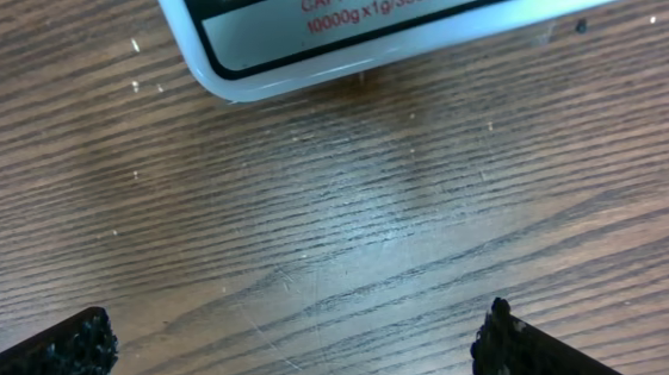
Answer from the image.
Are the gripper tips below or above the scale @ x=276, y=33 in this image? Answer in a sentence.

In the image, the gripper tips are below the scale @ x=276, y=33.

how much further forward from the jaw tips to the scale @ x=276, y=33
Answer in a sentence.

The along-axis distance from the fingertips to the scale works out to 2.0 centimeters.

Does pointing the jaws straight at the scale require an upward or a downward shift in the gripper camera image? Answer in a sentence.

Seen from the hand camera, aiming at the scale calls for a shift up.

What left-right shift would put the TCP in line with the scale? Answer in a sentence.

Relative to the jaws, the side-to-side position of the scale is 0.5 centimeters to the left.

